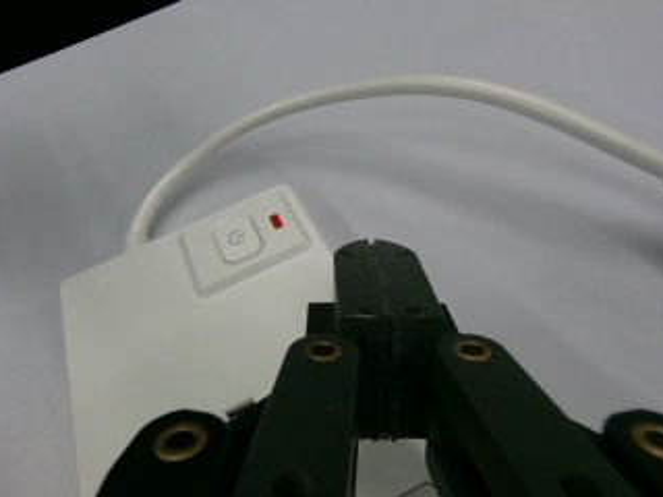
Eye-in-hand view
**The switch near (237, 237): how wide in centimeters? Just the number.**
1.2

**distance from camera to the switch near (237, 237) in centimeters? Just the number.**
14.5

